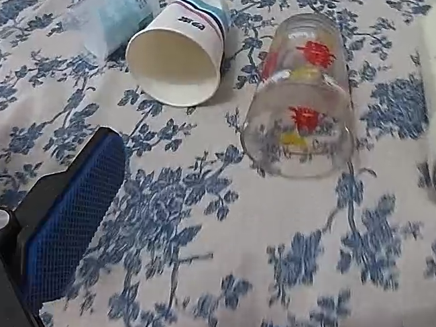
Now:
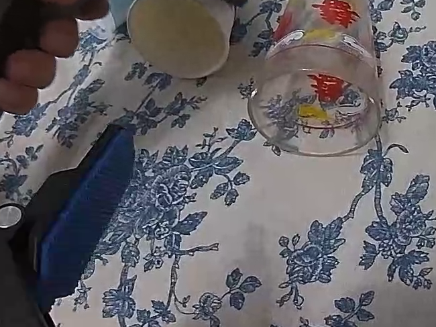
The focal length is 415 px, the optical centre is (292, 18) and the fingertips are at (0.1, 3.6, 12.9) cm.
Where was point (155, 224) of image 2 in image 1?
[154, 236]
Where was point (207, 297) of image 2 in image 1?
[205, 299]
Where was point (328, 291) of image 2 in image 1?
[311, 292]
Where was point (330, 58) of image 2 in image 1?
[310, 94]
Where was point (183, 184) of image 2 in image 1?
[179, 201]
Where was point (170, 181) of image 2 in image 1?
[167, 198]
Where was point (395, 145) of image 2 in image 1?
[365, 169]
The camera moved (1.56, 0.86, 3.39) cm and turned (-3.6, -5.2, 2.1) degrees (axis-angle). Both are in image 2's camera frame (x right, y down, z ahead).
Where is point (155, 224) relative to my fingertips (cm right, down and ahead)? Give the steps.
Same point in image 1: (154, 236)
Lens distortion: significant, but it mostly cancels in the depth
Corrected for the turn = (154, 236) rotated by (3.6, 5.2, -2.1) degrees = (205, 203)
Shift in x = 205 - 155 = 50 px
Pixels from centre = 205 - 292 = -87 px
Depth = (focal length · move right - pixels from centre · move ahead) / shift = (415 · 1.56 - (-87) · 3.39) / 50 = (647.4 - (-294.93)) / 50 = 942.33 / 50 = 18.8 cm
Right of the camera ≈ -7.1 cm
Down from the camera ≈ 10.7 cm
Offset = (right, down, depth) - fingertips = (-7.1, 10.7, 18.8) - (0.1, 3.6, 12.9) = (-7.2, 7.1, 5.9) cm
Would the fingertips close on that exact spot? no
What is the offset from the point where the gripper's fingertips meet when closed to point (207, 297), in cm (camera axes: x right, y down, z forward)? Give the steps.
Same point in image 1: (205, 299)
Lens distortion: significant, but it mostly cancels in the depth
Corrected for the turn = (205, 299) rotated by (3.6, 5.2, -2.1) degrees = (256, 261)
Shift in x = 256 - 207 = 49 px
Pixels from centre = 256 - 292 = -36 px
Depth = (focal length · move right - pixels from centre · move ahead) / shift = (415 · 1.56 - (-36) · 3.39) / 49 = (647.4 - (-122.04)) / 49 = 769.44 / 49 = 15.7 cm
Right of the camera ≈ -3.9 cm
Down from the camera ≈ 12.9 cm
Offset = (right, down, depth) - fingertips = (-3.9, 12.9, 15.7) - (0.1, 3.6, 12.9) = (-4.0, 9.3, 2.8) cm
Would the fingertips close on that exact spot? no
